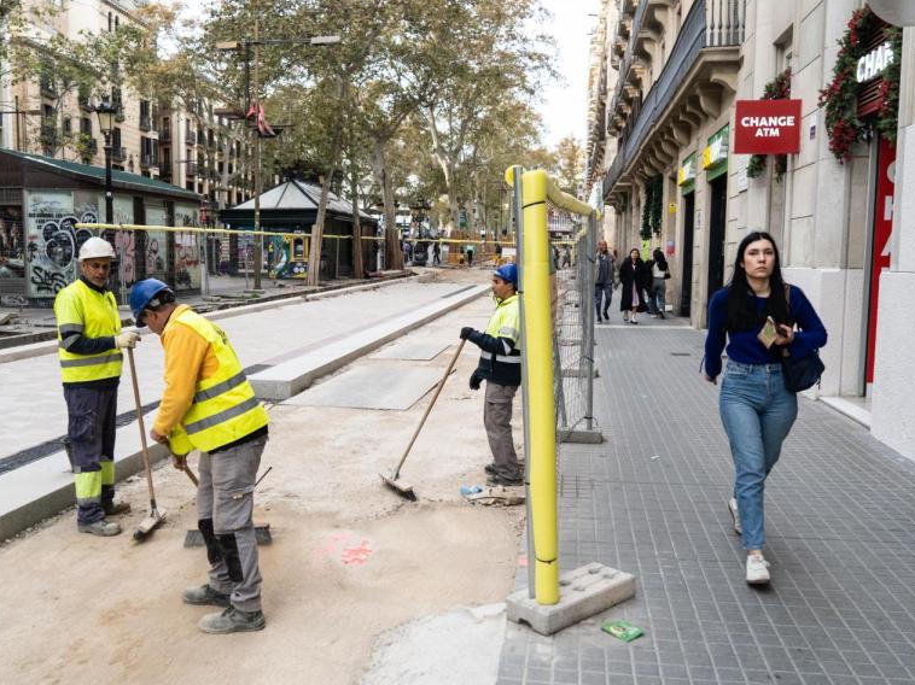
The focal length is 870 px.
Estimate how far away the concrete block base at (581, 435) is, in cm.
681.6
